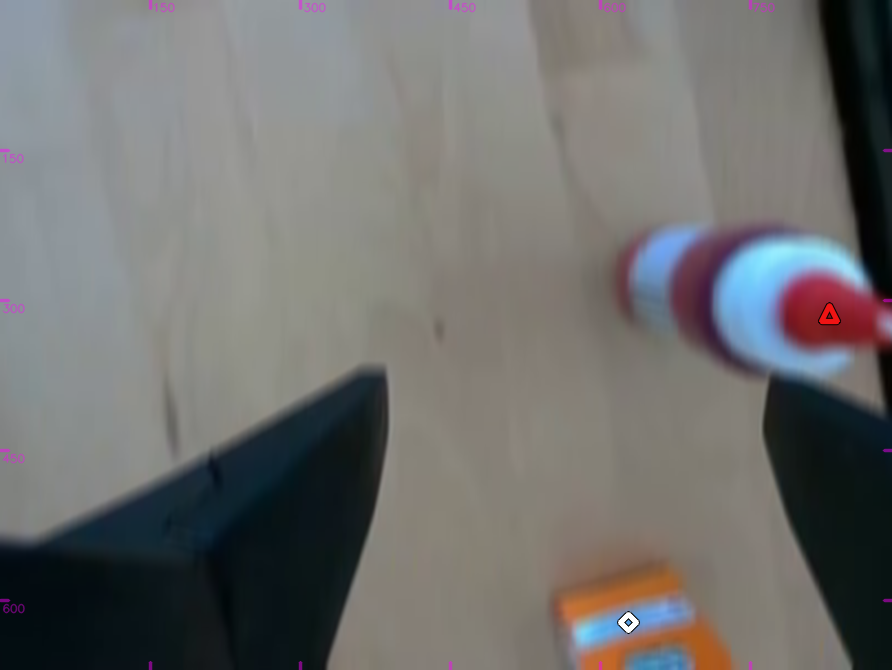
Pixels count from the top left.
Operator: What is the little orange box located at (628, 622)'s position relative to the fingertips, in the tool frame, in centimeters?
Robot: 2.5 centimetres right, 11.3 centimetres down, 6.8 centimetres forward.
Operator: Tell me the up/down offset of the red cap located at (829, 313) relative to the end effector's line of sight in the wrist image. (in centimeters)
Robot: 0.6 centimetres up.
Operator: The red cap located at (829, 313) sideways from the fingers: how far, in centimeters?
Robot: 4.8 centimetres right.
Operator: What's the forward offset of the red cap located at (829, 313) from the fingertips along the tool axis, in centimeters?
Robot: Approximately 2.3 centimetres.
